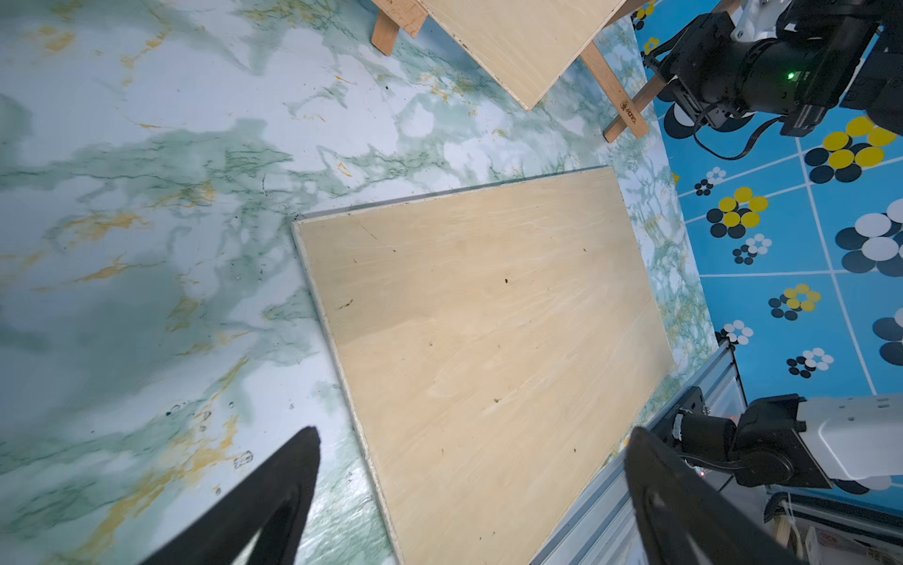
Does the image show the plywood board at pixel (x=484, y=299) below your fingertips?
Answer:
No
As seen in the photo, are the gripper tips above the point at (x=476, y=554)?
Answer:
Yes
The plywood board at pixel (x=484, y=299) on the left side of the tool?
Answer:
No
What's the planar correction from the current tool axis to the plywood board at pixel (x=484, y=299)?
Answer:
17 millimeters right, then 69 millimeters down
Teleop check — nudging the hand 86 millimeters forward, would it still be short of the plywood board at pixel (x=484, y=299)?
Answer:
Yes
